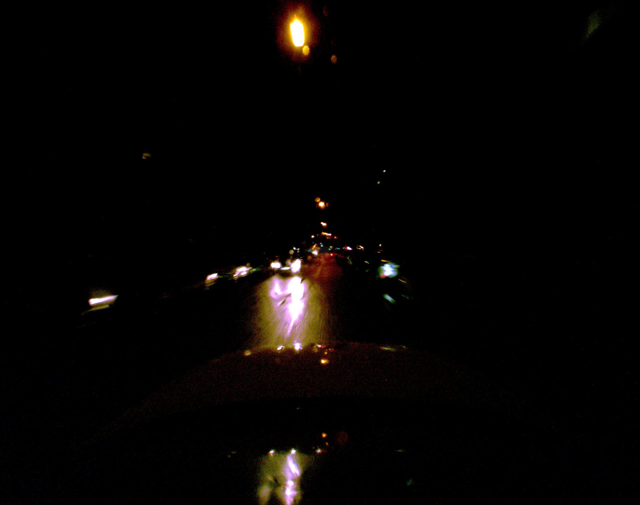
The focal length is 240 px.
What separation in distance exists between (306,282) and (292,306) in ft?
17.5

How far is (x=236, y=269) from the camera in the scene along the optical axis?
1345 centimetres

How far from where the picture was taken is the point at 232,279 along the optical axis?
42.8 feet

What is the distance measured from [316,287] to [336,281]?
7.16ft

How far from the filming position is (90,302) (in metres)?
5.02

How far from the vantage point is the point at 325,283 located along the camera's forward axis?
37.8 feet

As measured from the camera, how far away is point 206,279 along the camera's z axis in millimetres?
10318

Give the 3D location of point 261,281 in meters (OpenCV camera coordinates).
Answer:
(-3.22, 1.57, 12.28)

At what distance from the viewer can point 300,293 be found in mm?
9061

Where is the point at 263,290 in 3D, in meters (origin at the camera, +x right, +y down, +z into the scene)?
(-2.42, 1.55, 9.45)

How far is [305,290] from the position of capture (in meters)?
9.56

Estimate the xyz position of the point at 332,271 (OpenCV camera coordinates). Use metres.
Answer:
(0.63, 1.62, 19.41)

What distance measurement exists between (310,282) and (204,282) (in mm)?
4761

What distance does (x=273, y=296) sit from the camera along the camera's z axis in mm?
7986

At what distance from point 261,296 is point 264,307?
66.0 inches

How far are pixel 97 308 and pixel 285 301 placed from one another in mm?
4356

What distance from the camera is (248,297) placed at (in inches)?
316
